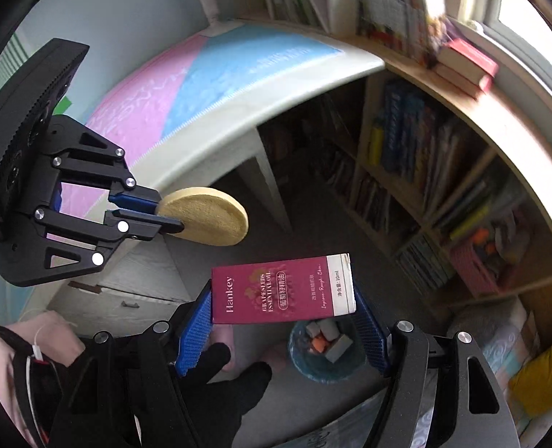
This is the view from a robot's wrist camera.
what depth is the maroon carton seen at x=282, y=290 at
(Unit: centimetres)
9.6cm.

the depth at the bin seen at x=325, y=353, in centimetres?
67.7cm.

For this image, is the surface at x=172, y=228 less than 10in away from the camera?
Yes.

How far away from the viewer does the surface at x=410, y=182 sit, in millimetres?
577mm.

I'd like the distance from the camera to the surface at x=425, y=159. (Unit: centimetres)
47.3cm.

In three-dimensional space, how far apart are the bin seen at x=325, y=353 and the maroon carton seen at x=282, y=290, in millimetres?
743mm.

